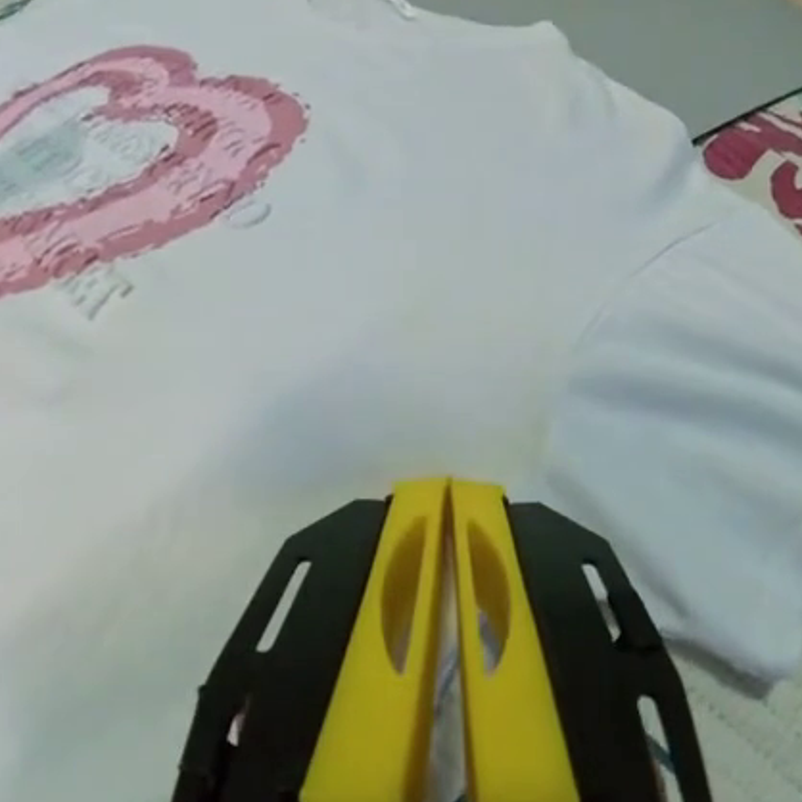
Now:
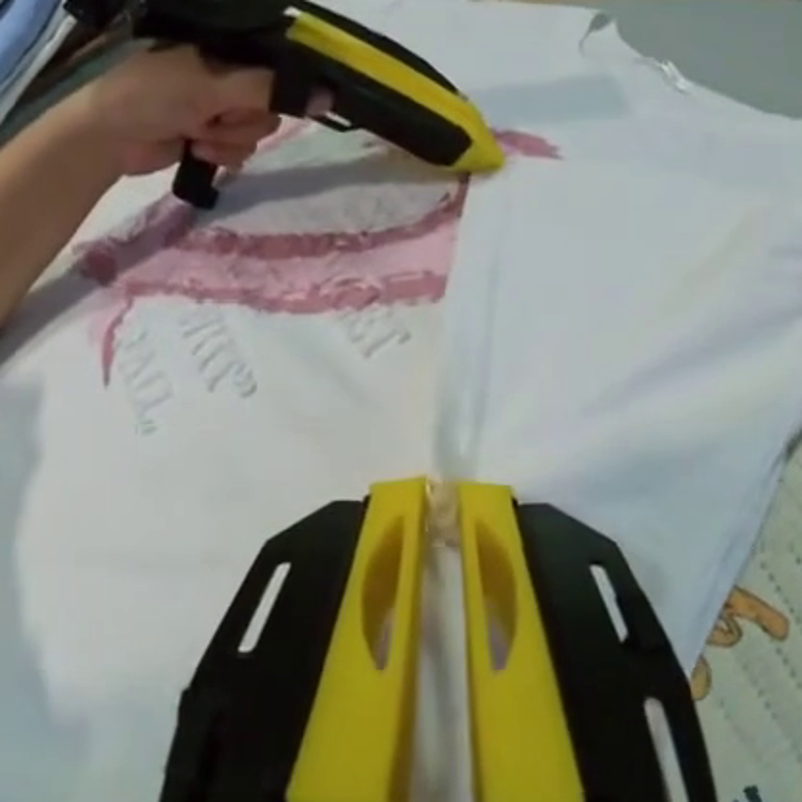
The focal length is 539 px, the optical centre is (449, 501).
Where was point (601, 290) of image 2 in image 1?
[324, 205]
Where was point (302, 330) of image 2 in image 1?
[26, 308]
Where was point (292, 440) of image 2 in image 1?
[23, 419]
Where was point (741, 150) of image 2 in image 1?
[469, 63]
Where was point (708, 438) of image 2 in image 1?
[451, 322]
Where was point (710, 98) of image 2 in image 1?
[439, 23]
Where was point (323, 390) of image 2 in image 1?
[49, 361]
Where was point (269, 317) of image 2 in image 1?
out of view
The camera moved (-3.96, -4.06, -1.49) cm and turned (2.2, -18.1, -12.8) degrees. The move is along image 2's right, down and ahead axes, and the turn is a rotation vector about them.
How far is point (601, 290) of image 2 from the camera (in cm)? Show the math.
Same point in image 1: (324, 205)
Lens distortion: too large to triangulate
Depth by eye ≈ 35.5 cm
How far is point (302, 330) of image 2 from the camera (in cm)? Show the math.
Same point in image 1: (26, 308)
Lens distortion: too large to triangulate
Depth by eye ≈ 36.3 cm
